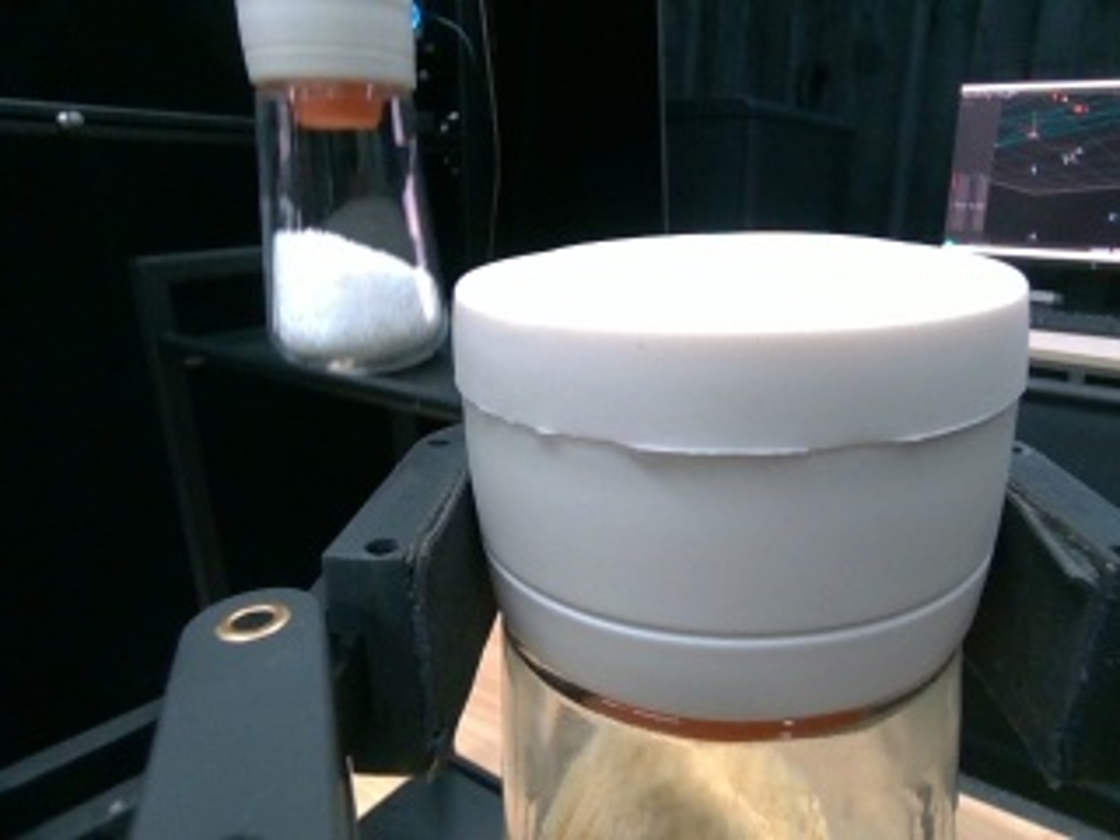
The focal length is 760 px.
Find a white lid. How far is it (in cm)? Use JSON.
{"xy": [313, 40], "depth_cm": 21.8}
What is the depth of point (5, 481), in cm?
86.1
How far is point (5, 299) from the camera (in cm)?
83.2
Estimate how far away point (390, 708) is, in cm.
7.3
